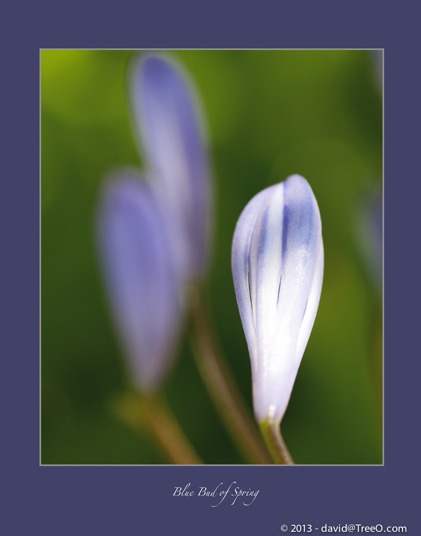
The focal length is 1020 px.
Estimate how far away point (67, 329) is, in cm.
15.1
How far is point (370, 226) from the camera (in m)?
0.143
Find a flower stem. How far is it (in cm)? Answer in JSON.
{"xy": [224, 388], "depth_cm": 12.7}
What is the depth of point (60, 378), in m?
0.150
